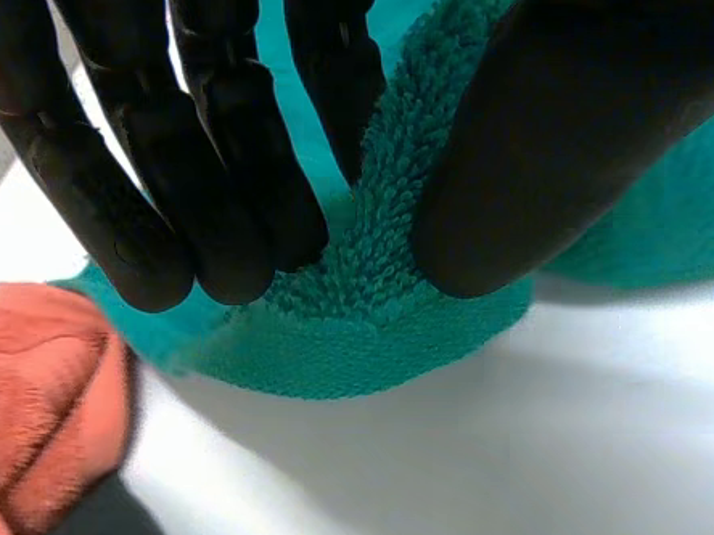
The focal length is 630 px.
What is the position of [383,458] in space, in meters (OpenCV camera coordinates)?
(0.007, 0.053, 0.174)

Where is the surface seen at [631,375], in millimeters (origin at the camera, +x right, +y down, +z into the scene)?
(63, 25, 150)

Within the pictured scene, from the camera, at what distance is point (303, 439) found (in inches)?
7.66

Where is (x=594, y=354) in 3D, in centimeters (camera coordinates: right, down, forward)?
(5.8, 2.1, 15.8)

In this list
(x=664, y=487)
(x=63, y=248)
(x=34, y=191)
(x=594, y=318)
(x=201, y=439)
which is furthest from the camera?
(x=34, y=191)

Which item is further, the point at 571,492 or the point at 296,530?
the point at 296,530

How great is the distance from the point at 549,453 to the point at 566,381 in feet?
0.06

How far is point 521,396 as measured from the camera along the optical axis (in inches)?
6.38

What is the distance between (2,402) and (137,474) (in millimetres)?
57

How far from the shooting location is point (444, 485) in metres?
0.16

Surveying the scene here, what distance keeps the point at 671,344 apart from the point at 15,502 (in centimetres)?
20.7

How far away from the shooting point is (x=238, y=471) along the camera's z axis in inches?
7.88

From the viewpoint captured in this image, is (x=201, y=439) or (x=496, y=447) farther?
(x=201, y=439)

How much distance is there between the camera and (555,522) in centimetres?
14.1

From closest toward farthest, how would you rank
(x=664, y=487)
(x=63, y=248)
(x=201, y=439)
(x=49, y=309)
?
(x=664, y=487), (x=201, y=439), (x=49, y=309), (x=63, y=248)

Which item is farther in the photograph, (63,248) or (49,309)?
(63,248)

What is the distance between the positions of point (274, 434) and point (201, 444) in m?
0.03

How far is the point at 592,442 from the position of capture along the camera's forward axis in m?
0.15

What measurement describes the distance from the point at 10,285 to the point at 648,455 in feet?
1.00

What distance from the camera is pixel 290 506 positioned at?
18.2 cm

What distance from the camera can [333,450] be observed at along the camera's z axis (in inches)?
7.29

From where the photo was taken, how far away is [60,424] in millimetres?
227
